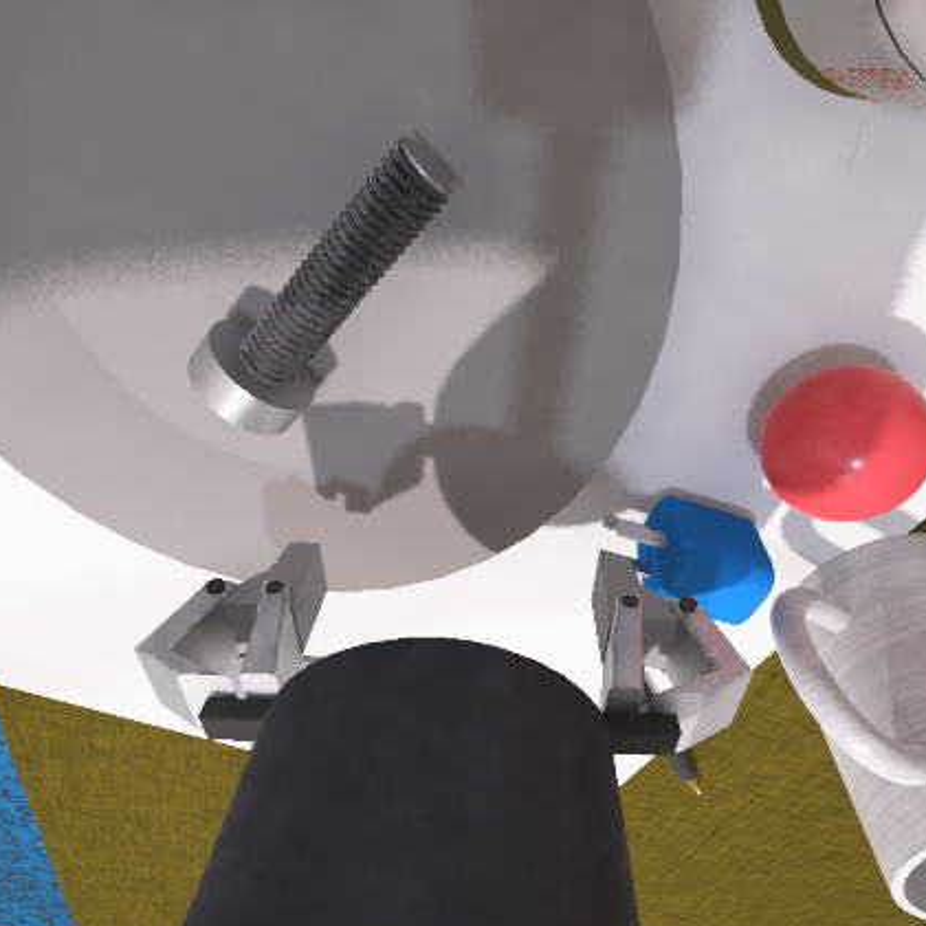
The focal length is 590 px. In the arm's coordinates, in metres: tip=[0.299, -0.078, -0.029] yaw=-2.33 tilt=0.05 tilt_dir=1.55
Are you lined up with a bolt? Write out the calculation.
Bolt: at (317, 298)
Spot straight below the gripper: (467, 522)
Error right in the picture ≈ -0.036 m
Error up in the picture ≈ 0.075 m
Picture right, in the arm's axes = (cos(yaw), sin(yaw)) = (cos(-2.33), sin(-2.33)) = (-0.688, -0.725)
Picture up, in the arm's axes = (-sin(yaw), cos(yaw)) = (0.725, -0.688)
Move = error right × picture right + error up × picture up = -0.036 × (-0.688, -0.725) + 0.075 × (0.725, -0.688) = (0.079, -0.025) m
Goal = tip + move = (0.299, -0.078) + (0.079, -0.025) = (0.378, -0.103) m
Distance to move = √(0.079² + (-0.025)²) = 0.083 m
Lined up (within 0.02 m)? 0.083 ≥ 0.02, so no
